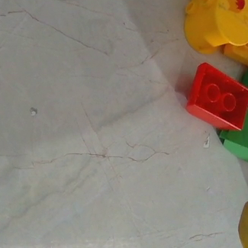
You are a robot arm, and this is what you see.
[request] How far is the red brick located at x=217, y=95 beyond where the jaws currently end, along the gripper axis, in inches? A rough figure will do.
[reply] Approximately 5 in.
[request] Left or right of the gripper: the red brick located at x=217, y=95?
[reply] I'm going with right.
